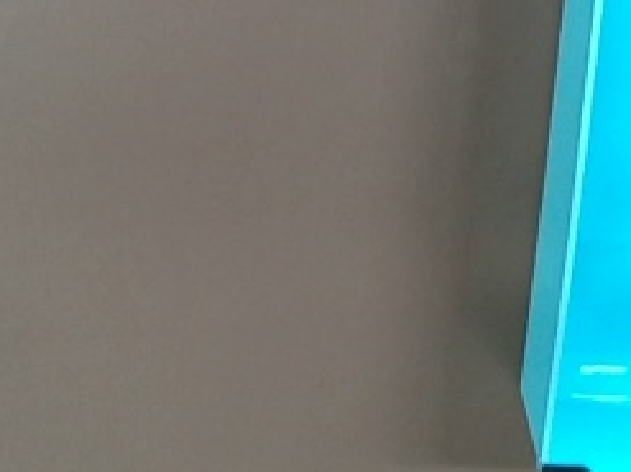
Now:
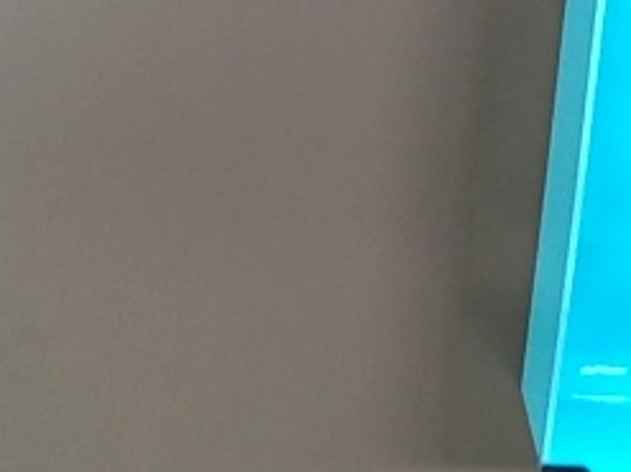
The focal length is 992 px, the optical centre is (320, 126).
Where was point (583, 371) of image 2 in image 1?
[583, 370]
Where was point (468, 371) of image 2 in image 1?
[467, 370]
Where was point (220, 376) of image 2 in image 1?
[219, 376]
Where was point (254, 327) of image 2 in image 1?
[252, 327]
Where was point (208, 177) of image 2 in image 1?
[206, 177]
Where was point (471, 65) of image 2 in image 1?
[469, 64]
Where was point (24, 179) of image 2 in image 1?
[22, 180]
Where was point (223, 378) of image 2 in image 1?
[222, 379]
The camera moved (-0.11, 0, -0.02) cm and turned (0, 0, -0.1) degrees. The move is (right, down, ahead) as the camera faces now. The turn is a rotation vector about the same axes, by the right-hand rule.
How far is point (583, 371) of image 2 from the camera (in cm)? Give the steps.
Match in image 1: (583, 370)
Lens distortion: small
With the camera's turn undone = (583, 370) rotated by (0, 0, 0.1) degrees = (583, 370)
Shift in y = 370 - 371 = -1 px, too small to triangulate
Depth ≈ 60.1 cm
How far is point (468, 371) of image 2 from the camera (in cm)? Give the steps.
Match in image 1: (467, 370)
Lens distortion: small
With the camera's turn undone = (467, 370) rotated by (0, 0, 0.1) degrees = (467, 370)
Shift in x = 467 - 468 = -1 px, too small to triangulate
Depth ≈ 59.8 cm
